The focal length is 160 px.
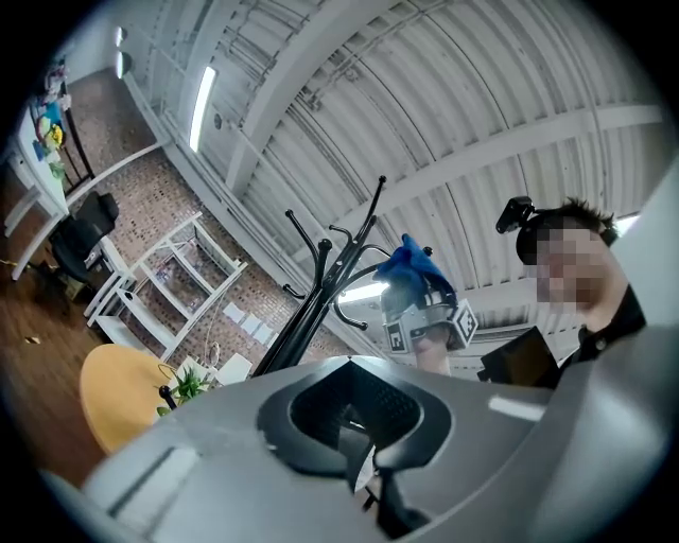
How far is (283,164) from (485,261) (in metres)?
2.91

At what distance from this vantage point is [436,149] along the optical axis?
3.663 feet

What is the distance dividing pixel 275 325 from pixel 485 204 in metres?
3.49

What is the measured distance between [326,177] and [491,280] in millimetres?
2556

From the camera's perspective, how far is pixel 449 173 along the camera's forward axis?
1031 millimetres

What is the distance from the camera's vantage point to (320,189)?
190.8 centimetres

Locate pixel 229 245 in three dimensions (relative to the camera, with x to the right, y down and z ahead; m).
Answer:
(-2.054, -0.575, 2.404)

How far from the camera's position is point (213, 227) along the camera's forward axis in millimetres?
2227

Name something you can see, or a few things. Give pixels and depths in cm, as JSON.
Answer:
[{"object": "rack", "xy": [318, 297], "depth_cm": 31.1}]

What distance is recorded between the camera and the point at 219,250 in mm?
1772

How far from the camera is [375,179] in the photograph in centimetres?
157.2

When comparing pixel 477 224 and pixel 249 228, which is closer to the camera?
pixel 477 224

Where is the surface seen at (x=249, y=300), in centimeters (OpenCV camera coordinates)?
(-167.7, 38.7, 249.8)

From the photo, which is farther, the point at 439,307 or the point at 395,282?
the point at 395,282

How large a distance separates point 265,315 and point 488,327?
4002mm

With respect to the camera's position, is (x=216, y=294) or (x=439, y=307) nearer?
(x=439, y=307)

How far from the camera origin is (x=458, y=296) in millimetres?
2055

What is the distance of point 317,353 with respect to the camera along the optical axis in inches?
126.41
